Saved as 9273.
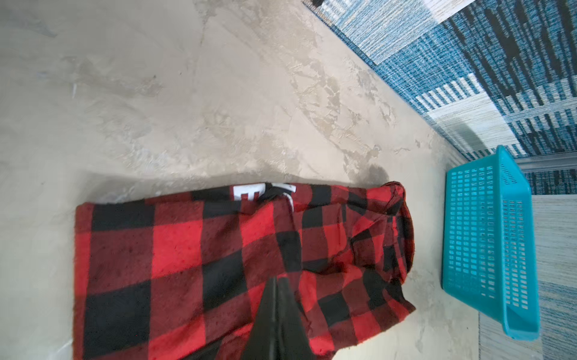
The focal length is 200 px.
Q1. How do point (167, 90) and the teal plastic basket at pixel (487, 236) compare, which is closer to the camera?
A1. point (167, 90)

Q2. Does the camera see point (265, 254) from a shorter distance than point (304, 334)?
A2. no

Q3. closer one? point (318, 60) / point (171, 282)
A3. point (171, 282)

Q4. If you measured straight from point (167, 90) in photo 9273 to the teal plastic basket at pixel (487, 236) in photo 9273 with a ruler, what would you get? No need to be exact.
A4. 0.61 m

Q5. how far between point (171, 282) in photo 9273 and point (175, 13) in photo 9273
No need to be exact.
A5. 0.26 m

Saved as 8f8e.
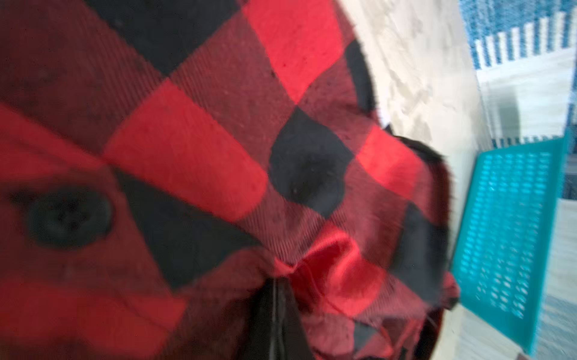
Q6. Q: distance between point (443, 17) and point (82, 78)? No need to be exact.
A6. 0.36 m

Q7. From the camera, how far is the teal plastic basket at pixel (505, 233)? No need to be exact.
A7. 0.33 m

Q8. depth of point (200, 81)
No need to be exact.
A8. 0.07 m

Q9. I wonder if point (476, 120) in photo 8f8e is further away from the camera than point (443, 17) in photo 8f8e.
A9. yes

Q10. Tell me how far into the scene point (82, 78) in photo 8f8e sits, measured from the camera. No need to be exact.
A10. 0.05 m

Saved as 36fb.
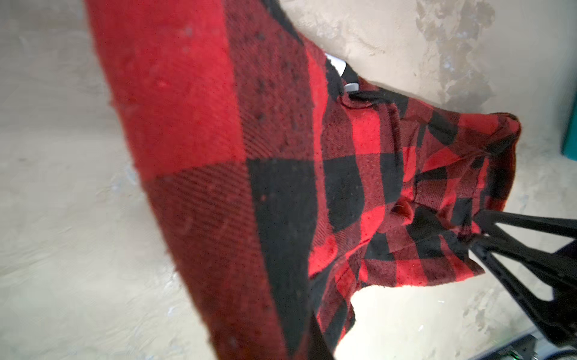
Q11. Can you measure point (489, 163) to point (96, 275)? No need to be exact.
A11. 0.43 m

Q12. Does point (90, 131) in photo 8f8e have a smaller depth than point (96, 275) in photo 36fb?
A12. yes

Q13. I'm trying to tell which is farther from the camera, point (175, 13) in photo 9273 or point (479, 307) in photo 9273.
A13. point (479, 307) in photo 9273

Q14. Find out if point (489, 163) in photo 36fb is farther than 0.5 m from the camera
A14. no

